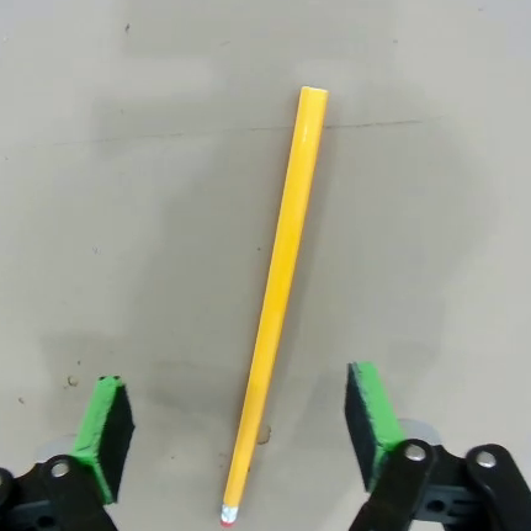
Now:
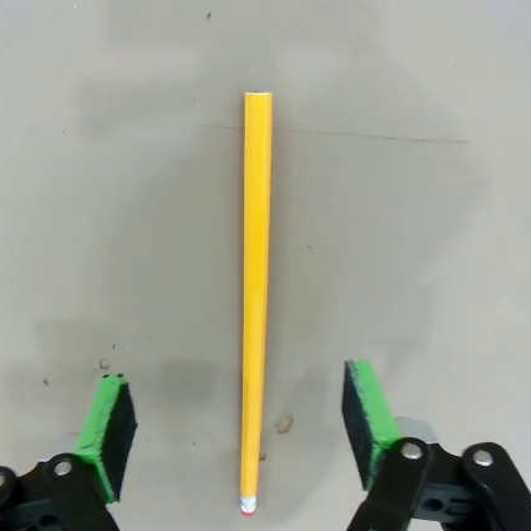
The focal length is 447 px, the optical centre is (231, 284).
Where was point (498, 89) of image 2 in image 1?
[447, 62]
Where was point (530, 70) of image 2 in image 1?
[482, 39]
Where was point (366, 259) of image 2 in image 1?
[322, 257]
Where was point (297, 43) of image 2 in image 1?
[218, 43]
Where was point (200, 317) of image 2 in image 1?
[157, 328]
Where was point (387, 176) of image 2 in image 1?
[332, 168]
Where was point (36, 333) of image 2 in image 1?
[5, 352]
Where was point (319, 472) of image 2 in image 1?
[307, 482]
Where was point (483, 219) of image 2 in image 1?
[449, 204]
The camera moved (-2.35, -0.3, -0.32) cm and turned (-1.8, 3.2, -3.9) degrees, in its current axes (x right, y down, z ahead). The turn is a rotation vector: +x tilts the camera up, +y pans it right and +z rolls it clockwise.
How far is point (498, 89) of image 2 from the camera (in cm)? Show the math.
Match in image 1: (447, 62)
Lens distortion: too large to triangulate
Estimated depth ≈ 11.9 cm
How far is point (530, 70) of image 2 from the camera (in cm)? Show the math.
Match in image 1: (482, 39)
Lens distortion: too large to triangulate
Estimated depth ≈ 11.6 cm
